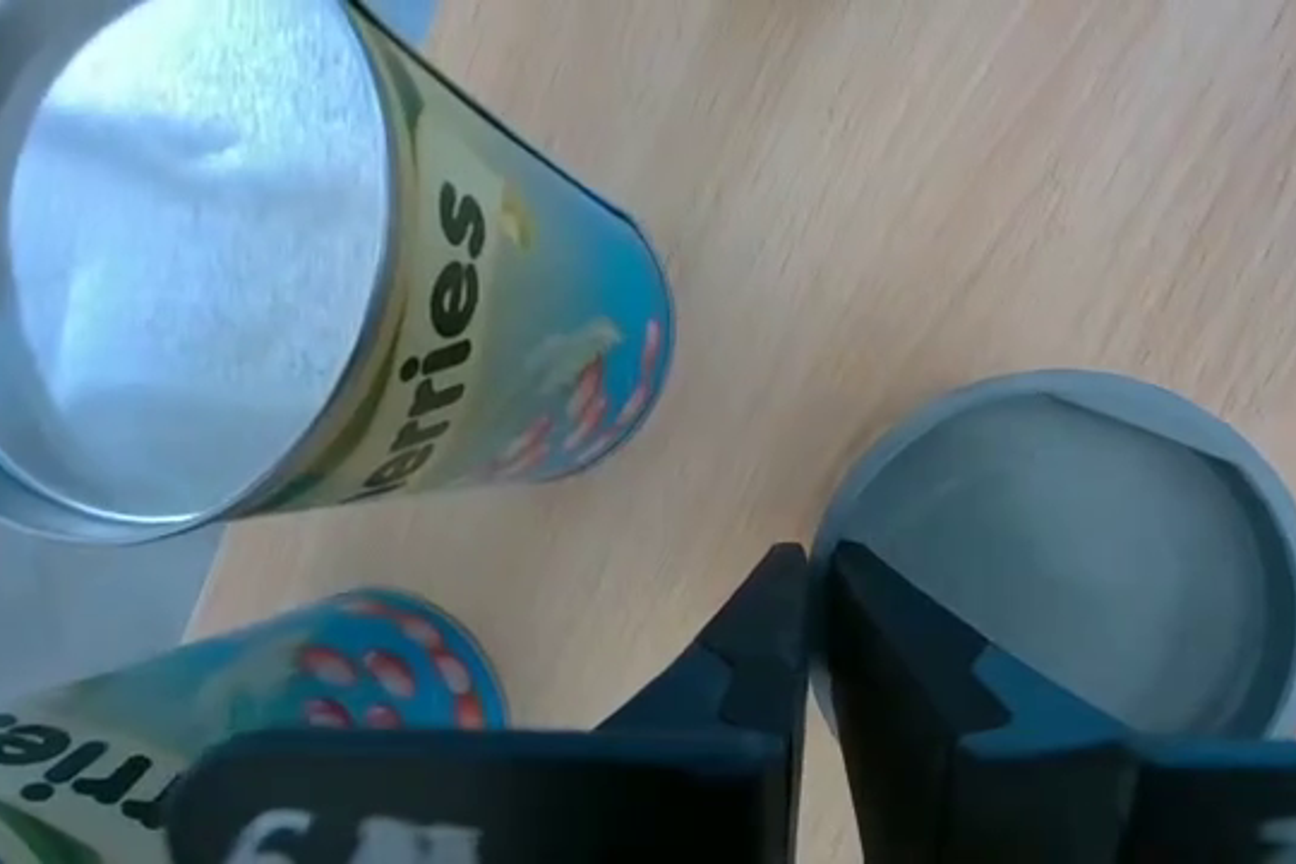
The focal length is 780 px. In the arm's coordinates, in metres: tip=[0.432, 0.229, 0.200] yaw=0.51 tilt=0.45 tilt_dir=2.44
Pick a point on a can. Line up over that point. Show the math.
Can: at (344, 315)
Spot straight below the gripper: (832, 549)
Offset right in the image ≈ -0.043 m
Offset up in the image ≈ 0.028 m
Image right, in the arm's axes = (cos(yaw), sin(yaw)) = (cos(0.51), sin(0.51)) = (0.873, 0.488)
Image up, in the arm's axes = (-sin(yaw), cos(yaw)) = (-0.488, 0.873)
Move = offset right * image right + offset up * image up = -0.043 * (0.873, 0.488) + 0.028 * (-0.488, 0.873) = (-0.051, 0.003) m
New position = tip + move = (0.432, 0.229) + (-0.051, 0.003) = (0.381, 0.232) m
Length of the move = sqrt((-0.051)^2 + 0.003^2) = 0.051 m
Lined up already (within 0.02 m)? 0.051 >= 0.02, so no
